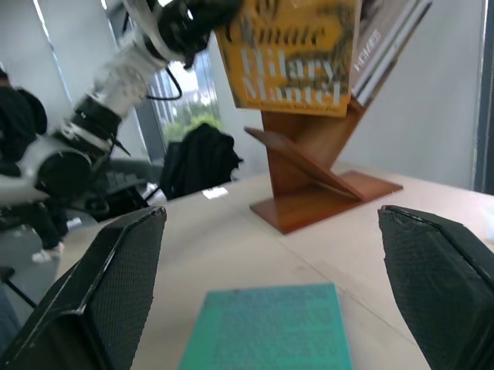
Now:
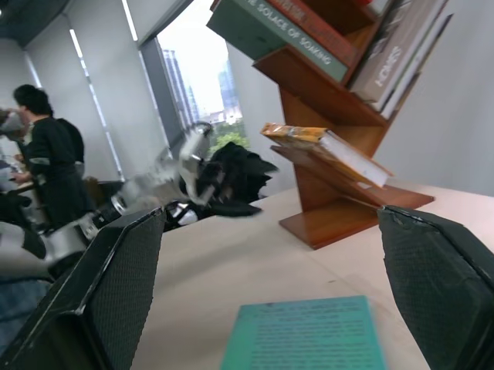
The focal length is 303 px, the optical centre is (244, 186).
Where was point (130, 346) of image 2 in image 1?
on the gripper
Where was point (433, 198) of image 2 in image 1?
[401, 186]
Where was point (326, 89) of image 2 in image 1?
hidden
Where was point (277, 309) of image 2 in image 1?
[244, 296]
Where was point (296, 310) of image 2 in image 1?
[264, 297]
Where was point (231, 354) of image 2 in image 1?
[196, 343]
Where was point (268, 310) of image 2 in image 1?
[235, 296]
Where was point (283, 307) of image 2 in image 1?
[251, 294]
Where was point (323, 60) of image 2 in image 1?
hidden
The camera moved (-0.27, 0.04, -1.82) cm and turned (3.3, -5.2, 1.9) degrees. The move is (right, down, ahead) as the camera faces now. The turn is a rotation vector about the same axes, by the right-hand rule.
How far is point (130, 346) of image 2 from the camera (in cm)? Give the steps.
In image 1: it moves with the camera, so can't triangulate
Estimated depth ≈ 7.0 cm
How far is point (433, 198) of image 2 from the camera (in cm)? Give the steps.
In image 1: (401, 186)
Lens distortion: small
Corrected for the turn = (401, 186) rotated by (-3.3, 5.2, -1.9) degrees = (438, 198)
Parallax in x = 438 − 433 = 5 px, too small to triangulate
Estimated depth ≈ 58.1 cm
